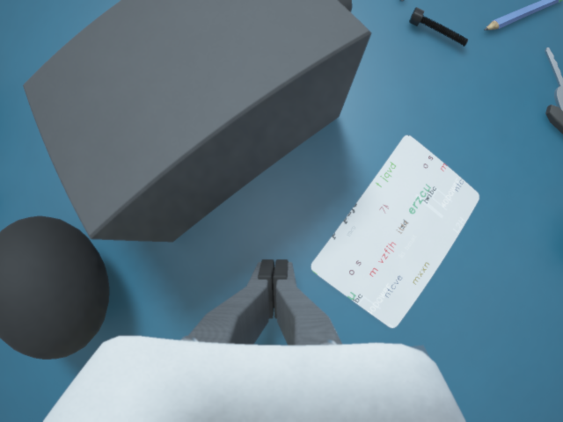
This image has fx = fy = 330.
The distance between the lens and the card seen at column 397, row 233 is 6.1 in.
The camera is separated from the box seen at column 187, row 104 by 3.4 in.
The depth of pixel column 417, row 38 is 6.6 in.
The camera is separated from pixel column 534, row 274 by 6.0 in.
